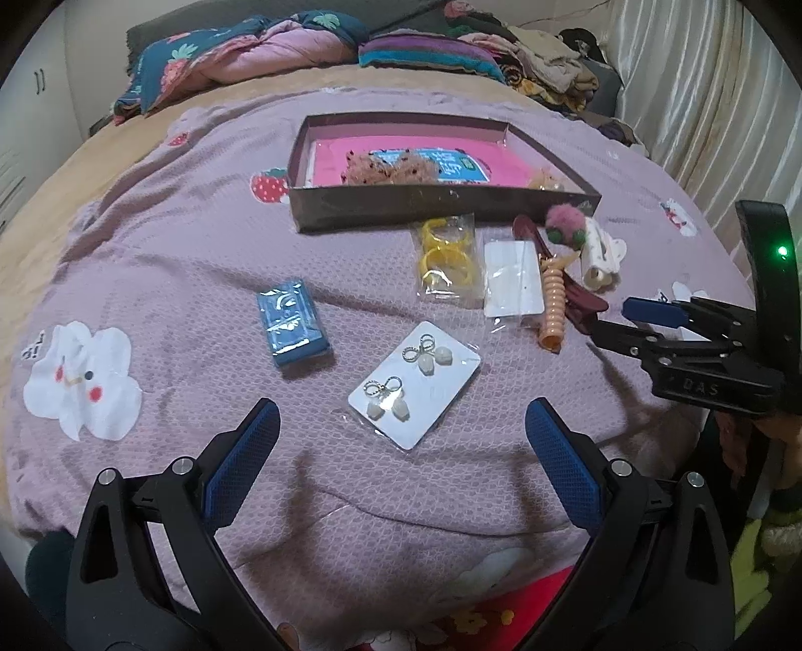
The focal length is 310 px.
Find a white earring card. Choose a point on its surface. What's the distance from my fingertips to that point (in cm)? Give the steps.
Where the fingertips would meet: at (399, 399), depth ≈ 13.1 cm
White earring card: at (427, 394), depth ≈ 14.9 cm
Ahead = object depth − fingertip depth = 14.9 − 13.1 = 1.8 cm
Right of the fingertips ≈ 1.4 cm
Down from the fingertips ≈ 0.2 cm
Total distance = √(ahead² + right² + down²) = √(1.8² + 1.4² + 0.2²) = 2.3 cm
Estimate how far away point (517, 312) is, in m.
0.19
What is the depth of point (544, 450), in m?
0.09
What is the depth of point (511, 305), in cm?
19.0
